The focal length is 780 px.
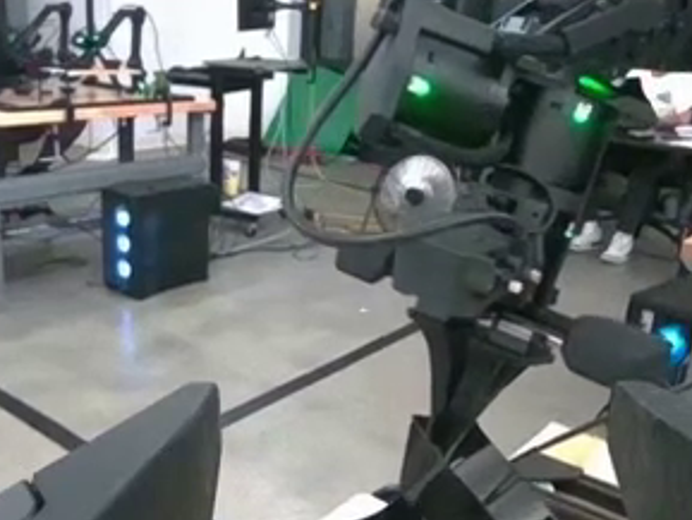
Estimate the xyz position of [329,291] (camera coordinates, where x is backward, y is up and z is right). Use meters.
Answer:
(-3.860, -0.157, -0.085)

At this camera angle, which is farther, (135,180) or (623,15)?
(135,180)

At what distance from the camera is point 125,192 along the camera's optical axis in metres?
3.535

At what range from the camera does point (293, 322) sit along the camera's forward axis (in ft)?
11.377

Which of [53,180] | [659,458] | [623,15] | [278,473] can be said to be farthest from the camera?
[53,180]

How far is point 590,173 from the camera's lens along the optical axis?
42.3 centimetres

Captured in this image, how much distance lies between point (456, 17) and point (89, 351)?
2.915 meters

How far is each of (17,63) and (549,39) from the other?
3543mm

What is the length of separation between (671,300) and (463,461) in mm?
2225

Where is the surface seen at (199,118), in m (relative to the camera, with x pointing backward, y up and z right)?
(-3.919, 0.705, -0.733)

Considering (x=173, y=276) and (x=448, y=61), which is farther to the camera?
(x=173, y=276)

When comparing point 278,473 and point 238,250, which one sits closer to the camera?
point 278,473

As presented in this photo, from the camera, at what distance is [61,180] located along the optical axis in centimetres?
352.4

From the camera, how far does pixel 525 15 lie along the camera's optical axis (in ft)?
1.335

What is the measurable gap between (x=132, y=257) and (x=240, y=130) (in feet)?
6.052

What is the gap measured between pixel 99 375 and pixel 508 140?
2717 mm

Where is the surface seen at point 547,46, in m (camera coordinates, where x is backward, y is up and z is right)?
(-0.405, 0.110, 0.104)

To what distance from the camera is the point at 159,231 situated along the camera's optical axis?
142.00 inches

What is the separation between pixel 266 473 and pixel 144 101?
1.959m

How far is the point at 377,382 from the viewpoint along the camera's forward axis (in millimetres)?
2940

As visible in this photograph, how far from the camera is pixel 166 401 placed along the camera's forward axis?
95 millimetres

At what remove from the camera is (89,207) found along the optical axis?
401.4 centimetres

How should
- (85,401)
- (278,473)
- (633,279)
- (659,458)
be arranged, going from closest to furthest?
(659,458) < (278,473) < (85,401) < (633,279)
